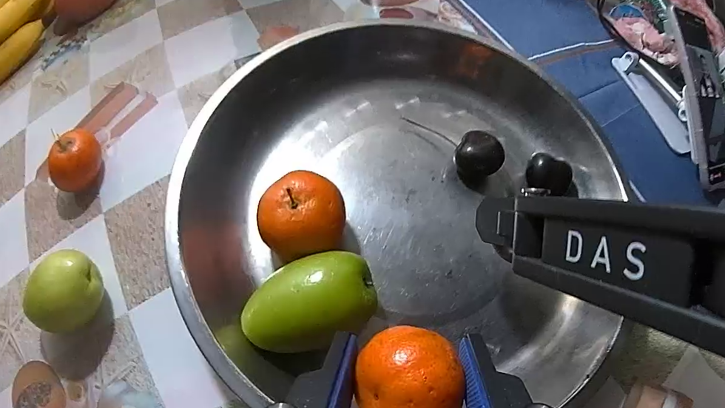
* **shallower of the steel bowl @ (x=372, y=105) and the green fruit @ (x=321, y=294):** the green fruit
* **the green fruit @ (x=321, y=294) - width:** 35mm
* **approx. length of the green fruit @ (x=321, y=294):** 55mm
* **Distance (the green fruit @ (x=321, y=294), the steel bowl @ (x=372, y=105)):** 127mm
